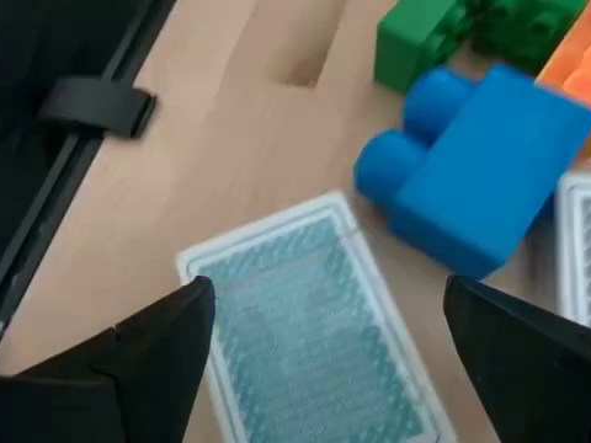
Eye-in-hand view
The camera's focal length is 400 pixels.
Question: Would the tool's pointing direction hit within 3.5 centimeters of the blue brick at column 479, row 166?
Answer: Nope.

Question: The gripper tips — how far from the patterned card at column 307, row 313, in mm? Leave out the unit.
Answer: 43

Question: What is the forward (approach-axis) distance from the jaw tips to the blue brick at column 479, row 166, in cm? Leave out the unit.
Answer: 3.2

